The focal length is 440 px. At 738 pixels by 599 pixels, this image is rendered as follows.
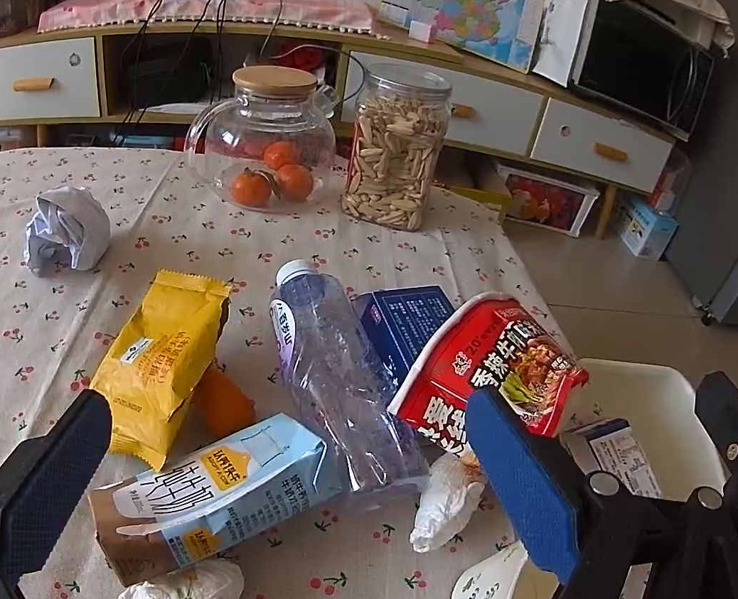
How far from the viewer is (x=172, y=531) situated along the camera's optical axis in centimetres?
15.5

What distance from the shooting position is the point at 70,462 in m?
0.074

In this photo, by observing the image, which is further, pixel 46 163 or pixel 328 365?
pixel 46 163

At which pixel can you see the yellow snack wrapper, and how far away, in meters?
(162, 363), 0.223 meters

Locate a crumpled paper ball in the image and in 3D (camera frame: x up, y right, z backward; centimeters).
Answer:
(66, 228), at (5.1, -22.2, -26.5)

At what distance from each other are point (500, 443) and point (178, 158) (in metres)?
0.490

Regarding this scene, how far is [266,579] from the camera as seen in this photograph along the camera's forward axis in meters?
0.190

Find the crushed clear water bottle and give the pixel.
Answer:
[340,370]

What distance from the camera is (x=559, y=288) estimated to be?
1.014m

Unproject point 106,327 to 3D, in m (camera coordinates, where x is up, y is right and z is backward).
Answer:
(-0.023, -0.187, -0.274)

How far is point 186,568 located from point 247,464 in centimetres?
6.3

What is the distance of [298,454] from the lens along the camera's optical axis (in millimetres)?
203

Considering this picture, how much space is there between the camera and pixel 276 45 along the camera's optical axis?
2.773 ft

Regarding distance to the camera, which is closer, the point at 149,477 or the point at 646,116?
the point at 149,477

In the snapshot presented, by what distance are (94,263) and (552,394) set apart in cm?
34.5

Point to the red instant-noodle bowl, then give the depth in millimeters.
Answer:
[489, 370], 230 millimeters

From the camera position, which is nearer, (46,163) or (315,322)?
(315,322)

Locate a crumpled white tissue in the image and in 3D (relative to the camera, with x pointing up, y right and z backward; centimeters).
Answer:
(443, 502), at (-10.8, 4.3, -21.6)

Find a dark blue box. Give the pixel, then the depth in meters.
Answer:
[404,324], 0.292 meters

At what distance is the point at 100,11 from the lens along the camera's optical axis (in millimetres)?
693

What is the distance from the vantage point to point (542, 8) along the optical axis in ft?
2.974

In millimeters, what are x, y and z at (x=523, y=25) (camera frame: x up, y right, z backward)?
(693, 439, -933)

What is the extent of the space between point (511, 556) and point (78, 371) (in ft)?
0.916
